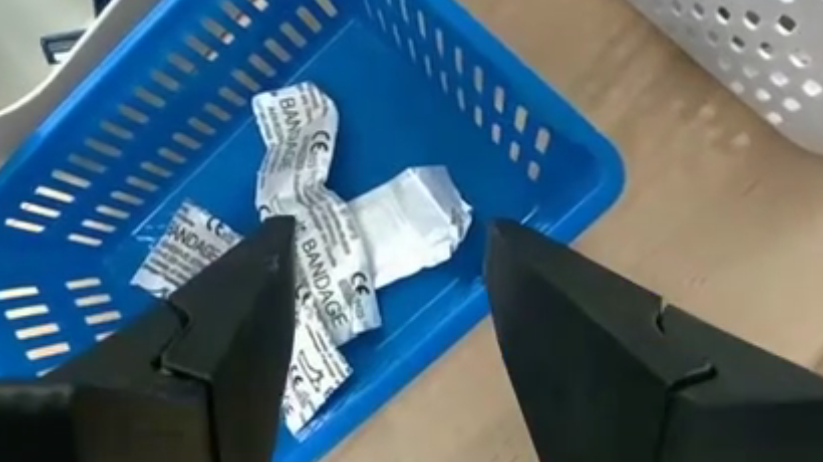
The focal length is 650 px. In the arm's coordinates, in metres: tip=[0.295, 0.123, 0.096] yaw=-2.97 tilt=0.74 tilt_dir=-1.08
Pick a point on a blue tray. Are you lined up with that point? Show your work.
Blue tray: at (528, 121)
Where the gripper would land, going straight down: (447, 303)
Gap right in the image ~ 0.025 m
Gap up in the image ~ 0.035 m
Image right, in the arm's axes = (cos(yaw), sin(yaw)) = (cos(-2.97), sin(-2.97)) = (-0.985, -0.171)
Image up, in the arm's axes = (-sin(yaw), cos(yaw)) = (0.171, -0.985)
Move = gap right * image right + gap up * image up = 0.025 * (-0.985, -0.171) + 0.035 * (0.171, -0.985) = (-0.019, -0.039) m
Target = tip + move = (0.295, 0.123) + (-0.019, -0.039) = (0.276, 0.084) m
Distance to move = sqrt((-0.019)**2 + (-0.039)**2) = 0.043 m
Lined up (within 0.02 m)? 0.043 >= 0.02, so no
